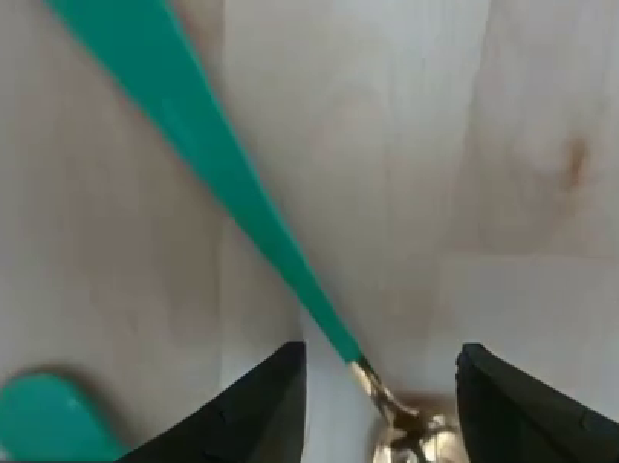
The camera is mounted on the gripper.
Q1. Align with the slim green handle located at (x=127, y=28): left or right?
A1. Left.

